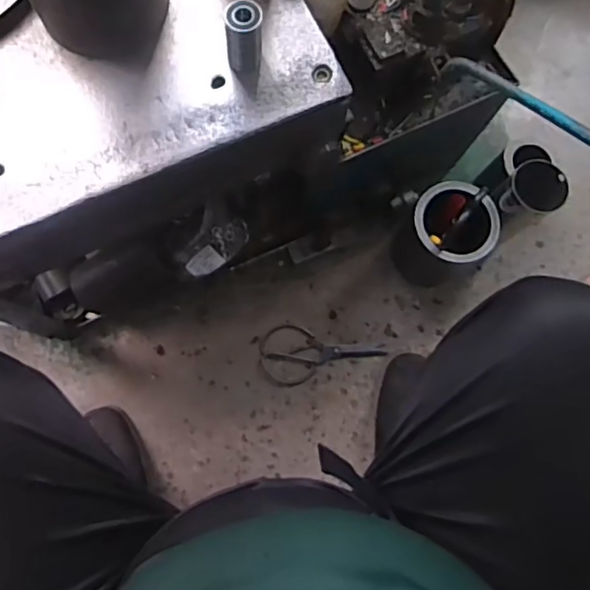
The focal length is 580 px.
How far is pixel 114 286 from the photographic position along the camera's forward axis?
2.884 feet

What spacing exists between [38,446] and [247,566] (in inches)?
7.92

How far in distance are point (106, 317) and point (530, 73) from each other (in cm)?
91.5

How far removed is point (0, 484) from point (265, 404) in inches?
21.04

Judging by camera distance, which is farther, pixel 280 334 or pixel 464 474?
pixel 280 334

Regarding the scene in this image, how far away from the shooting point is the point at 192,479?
918 mm

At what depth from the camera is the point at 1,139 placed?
52.0 centimetres

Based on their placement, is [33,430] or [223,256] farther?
[223,256]

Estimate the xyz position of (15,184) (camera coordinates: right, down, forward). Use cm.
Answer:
(-26.0, -10.3, 51.5)

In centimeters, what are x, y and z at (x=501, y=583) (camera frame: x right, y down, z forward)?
(16.1, 22.4, 49.6)

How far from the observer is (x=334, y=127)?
2.026 feet

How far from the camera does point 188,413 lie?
93.2cm

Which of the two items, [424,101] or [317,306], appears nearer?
[424,101]

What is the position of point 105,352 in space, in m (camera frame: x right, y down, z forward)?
(-0.309, 0.091, 0.941)

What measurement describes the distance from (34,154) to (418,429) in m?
0.432

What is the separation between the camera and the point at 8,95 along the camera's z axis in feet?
1.729

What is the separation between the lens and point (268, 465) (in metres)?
0.921

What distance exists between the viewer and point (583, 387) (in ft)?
1.647

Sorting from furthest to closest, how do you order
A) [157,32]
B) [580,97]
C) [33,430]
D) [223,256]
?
[580,97]
[223,256]
[157,32]
[33,430]

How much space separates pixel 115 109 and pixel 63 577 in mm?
403

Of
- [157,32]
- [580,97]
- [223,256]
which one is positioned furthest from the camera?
[580,97]

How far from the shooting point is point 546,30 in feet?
3.633

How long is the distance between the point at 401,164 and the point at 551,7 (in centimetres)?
52.7
